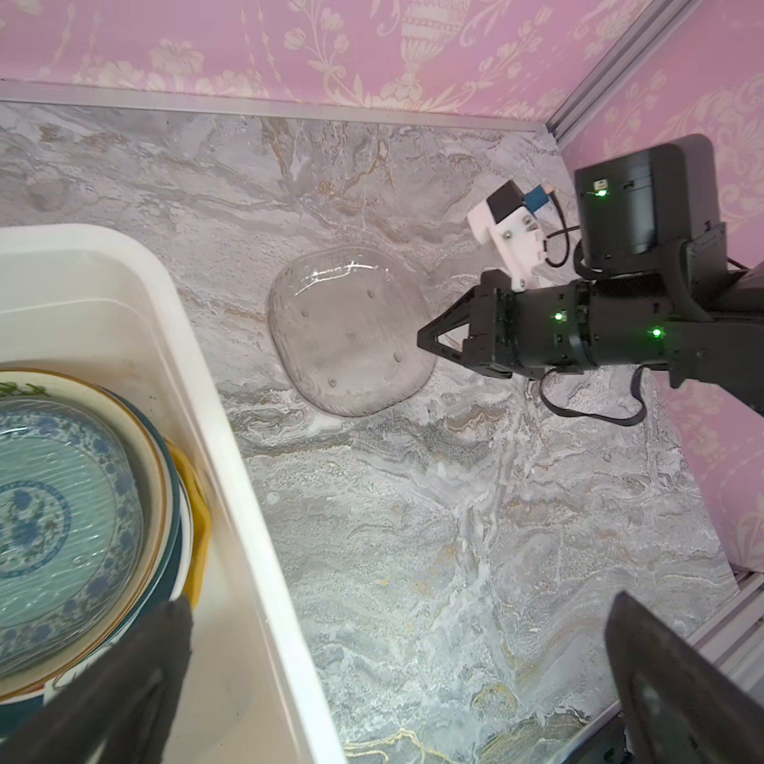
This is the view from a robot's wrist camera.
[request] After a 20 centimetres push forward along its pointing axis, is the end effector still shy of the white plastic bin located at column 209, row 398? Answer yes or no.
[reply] No.
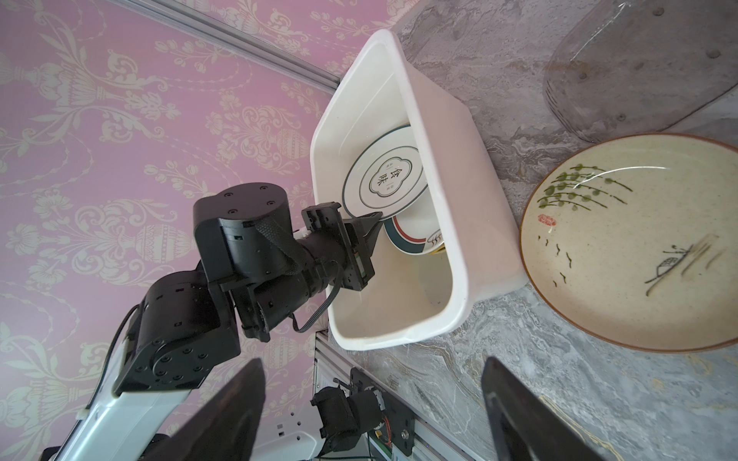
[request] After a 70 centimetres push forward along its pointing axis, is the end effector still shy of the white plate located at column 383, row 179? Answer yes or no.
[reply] No.
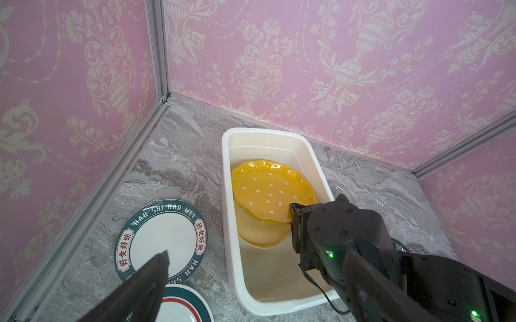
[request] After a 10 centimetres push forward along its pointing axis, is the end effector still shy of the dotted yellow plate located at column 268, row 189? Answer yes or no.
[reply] Yes.
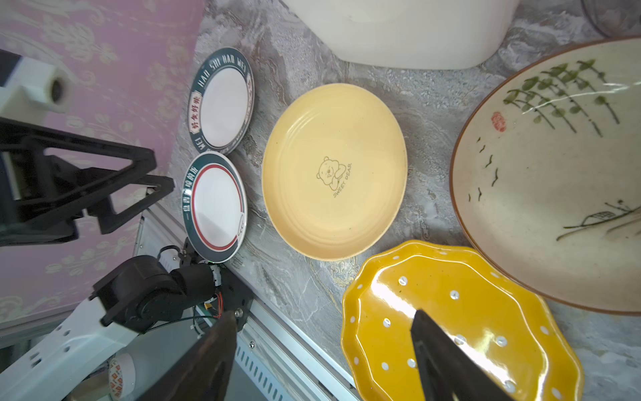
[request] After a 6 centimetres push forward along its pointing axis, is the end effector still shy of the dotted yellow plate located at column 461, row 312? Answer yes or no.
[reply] Yes.
